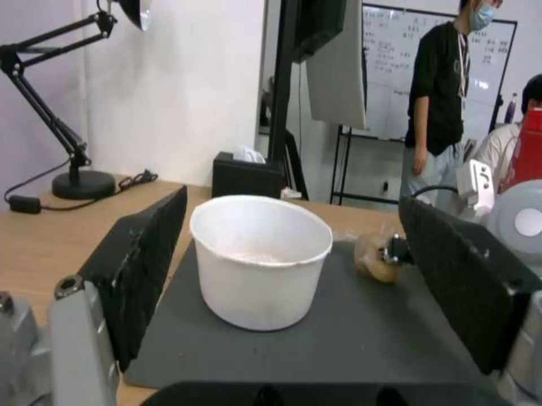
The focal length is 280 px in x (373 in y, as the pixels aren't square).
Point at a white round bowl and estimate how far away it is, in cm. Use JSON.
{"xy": [262, 247], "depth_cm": 54.7}
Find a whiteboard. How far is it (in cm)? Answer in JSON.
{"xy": [394, 31], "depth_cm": 270.7}
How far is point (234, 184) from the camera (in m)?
0.784
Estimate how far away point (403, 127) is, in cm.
290.5
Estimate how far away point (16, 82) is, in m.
0.663
